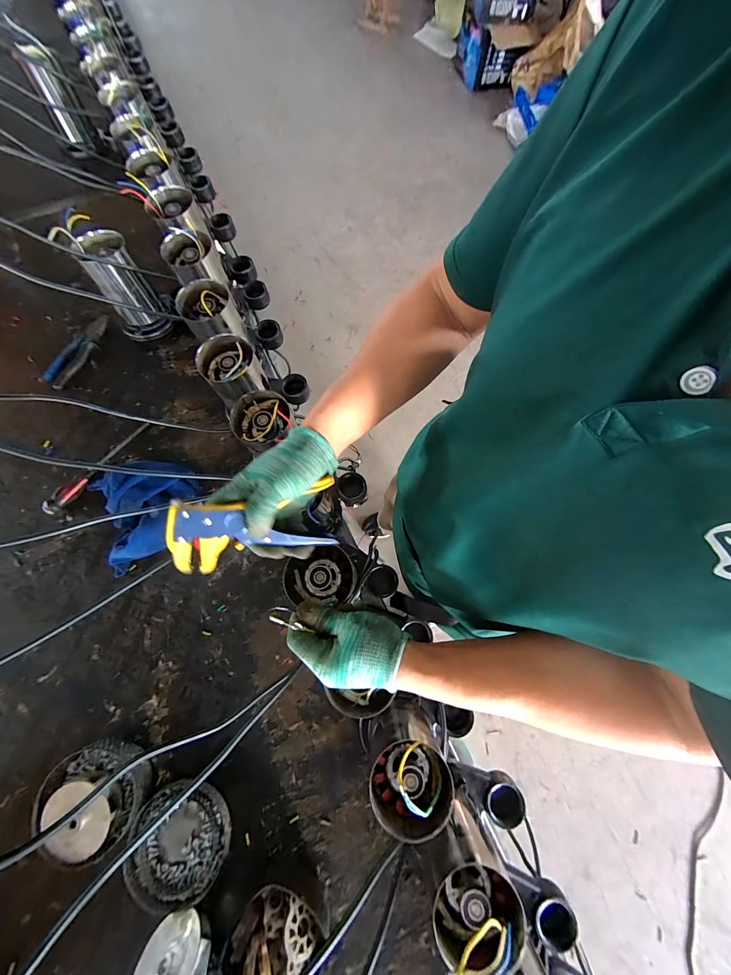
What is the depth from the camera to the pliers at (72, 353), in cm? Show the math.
Edge pixels: (108, 318), (49, 385)
Real span across the view ~ 19.5 cm
Span in pixels = sqrt((108 - 49)**2 + (385 - 318)**2) = 89 px
Focal length ~ 320 px
Distance = focal length * real span / span in pixels = 320 * 19.5 / 89 = 70.1 cm
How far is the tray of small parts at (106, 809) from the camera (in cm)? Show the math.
Edge pixels: (92, 743), (92, 864)
Real span across the view ~ 17.6 cm
Span in pixels = 864 - 743 = 121 px
Distance = focal length * real span / span in pixels = 320 * 17.6 / 121 = 46.5 cm
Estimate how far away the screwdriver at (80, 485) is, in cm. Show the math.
Edge pixels: (139, 425), (49, 515)
Real span across the view ~ 24.7 cm
Span in pixels = sqrt((139 - 49)**2 + (515 - 425)**2) = 127 px
Distance = focal length * real span / span in pixels = 320 * 24.7 / 127 = 62.2 cm
